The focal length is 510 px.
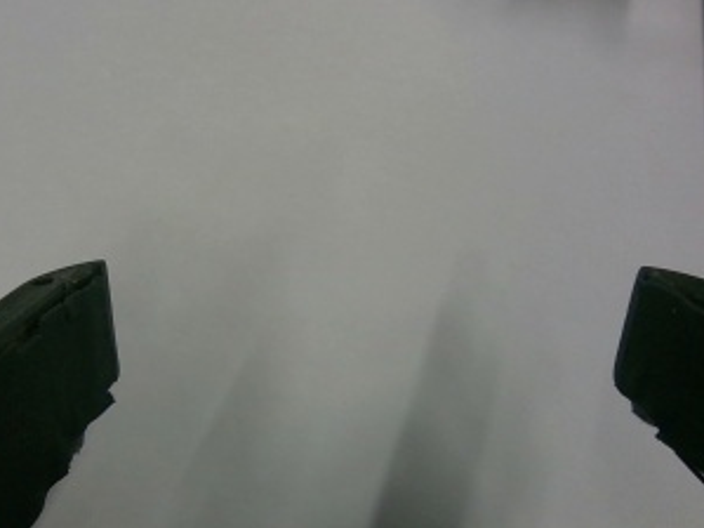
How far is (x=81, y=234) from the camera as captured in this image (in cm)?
14.6

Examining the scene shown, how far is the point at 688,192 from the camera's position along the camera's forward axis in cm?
19.8

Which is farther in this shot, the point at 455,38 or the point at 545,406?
the point at 455,38

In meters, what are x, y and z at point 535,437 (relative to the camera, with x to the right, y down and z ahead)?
(0.049, 0.046, 0.139)

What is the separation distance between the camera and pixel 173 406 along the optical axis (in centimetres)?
12.6

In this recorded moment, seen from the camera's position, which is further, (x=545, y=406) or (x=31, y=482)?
(x=545, y=406)

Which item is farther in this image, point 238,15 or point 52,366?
point 238,15

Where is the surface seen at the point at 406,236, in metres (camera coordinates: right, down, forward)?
(0.017, -0.009, 0.166)

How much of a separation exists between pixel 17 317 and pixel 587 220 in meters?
0.174

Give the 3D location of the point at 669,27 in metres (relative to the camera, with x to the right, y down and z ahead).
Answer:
(0.154, -0.115, 0.258)

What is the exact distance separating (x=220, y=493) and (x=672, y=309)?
0.100 meters

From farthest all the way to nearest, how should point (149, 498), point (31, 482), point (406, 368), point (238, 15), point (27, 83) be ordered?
point (238, 15) > point (27, 83) > point (406, 368) > point (149, 498) > point (31, 482)

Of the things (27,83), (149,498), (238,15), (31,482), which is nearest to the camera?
(31,482)

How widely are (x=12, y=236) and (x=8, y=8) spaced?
4.33 inches

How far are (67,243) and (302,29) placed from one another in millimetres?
131

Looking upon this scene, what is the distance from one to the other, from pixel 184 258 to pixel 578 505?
0.124 m

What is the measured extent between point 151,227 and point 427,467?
10.3 centimetres

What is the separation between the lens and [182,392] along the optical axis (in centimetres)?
12.8

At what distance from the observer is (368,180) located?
17.5 cm

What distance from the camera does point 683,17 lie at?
0.265 meters

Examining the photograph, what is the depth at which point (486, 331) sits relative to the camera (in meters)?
0.153

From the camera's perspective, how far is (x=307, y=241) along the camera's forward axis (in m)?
0.158

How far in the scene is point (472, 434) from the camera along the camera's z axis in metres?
0.137
